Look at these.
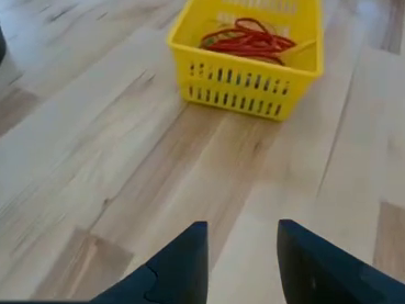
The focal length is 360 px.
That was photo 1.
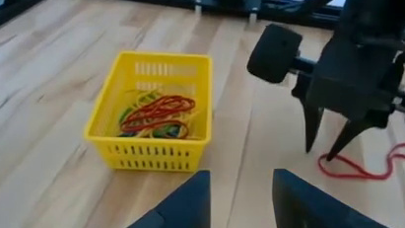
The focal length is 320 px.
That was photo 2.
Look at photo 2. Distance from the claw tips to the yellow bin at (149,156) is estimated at 20.3 cm.
